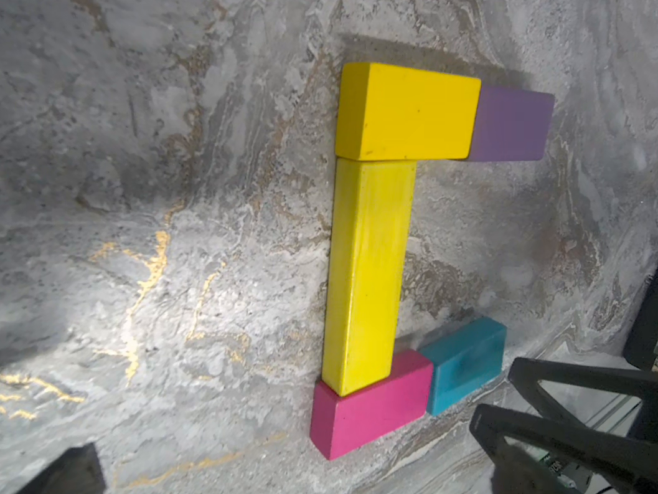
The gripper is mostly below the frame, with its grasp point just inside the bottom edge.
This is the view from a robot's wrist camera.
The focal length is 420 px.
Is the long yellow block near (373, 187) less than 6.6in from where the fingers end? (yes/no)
Yes.
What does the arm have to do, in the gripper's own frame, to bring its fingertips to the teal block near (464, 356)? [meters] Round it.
Go 0.09m to the right, 0.06m down and 0.10m forward.
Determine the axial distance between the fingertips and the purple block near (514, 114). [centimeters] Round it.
It's 12cm.
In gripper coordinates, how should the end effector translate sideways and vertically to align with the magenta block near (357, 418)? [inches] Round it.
It's 1in to the right and 2in down.
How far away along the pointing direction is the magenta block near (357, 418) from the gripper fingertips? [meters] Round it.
About 0.06m.
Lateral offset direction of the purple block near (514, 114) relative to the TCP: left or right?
It's right for the purple block near (514, 114).
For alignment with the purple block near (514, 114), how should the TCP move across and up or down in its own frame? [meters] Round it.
You'd move 0.10m to the right and 0.05m up.
